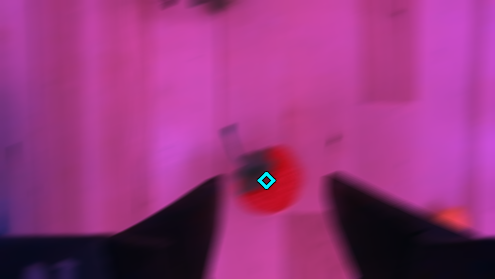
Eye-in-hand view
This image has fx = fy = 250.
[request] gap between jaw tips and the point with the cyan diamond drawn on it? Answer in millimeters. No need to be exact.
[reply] 34
